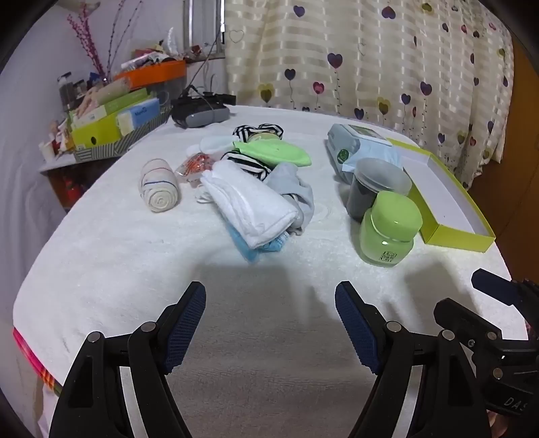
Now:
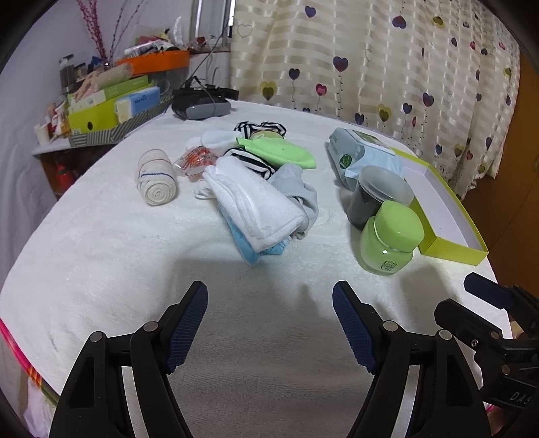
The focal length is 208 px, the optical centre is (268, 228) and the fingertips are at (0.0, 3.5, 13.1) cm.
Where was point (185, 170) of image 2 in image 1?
[187, 177]
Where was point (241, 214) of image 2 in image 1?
[236, 213]
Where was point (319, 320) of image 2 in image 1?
[318, 314]
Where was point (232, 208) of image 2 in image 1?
[228, 209]
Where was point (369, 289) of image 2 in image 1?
[370, 281]
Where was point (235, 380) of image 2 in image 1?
[235, 373]
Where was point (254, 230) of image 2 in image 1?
[249, 228]
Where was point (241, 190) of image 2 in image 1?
[235, 191]
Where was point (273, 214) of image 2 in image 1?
[265, 212]
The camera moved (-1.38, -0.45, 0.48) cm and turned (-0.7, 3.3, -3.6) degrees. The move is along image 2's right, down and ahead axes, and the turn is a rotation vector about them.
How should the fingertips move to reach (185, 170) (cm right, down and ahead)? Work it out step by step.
Same point in image 1: (187, 177)
Lens distortion: small
Without the rotation = (187, 177) rotated by (0.7, -3.3, 3.6) degrees = (176, 168)
Disparity in x = 176 - 185 = -9 px, too small to triangulate
Depth ≈ 25.3 cm
Right of the camera ≈ -11.0 cm
Down from the camera ≈ -7.7 cm
Offset = (right, down, depth) - fingertips = (-11.0, -7.7, 25.3) - (0.0, 3.5, 13.1) = (-11.0, -11.2, 12.2) cm
Between the fingers? no
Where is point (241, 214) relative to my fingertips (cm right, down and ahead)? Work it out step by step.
Same point in image 1: (236, 213)
Lens distortion: too large to triangulate
Depth ≈ 15.3 cm
Right of the camera = (x - centre x) × depth / focal length = (241 - 268) × 15.3 / 208 = -2.0 cm
Down from the camera = (y - centre y) × depth / focal length = (214 - 228) × 15.3 / 208 = -1.0 cm
Offset = (right, down, depth) - fingertips = (-2.0, -1.0, 15.3) - (0.0, 3.5, 13.1) = (-2.0, -4.5, 2.2) cm
Between the fingers? no
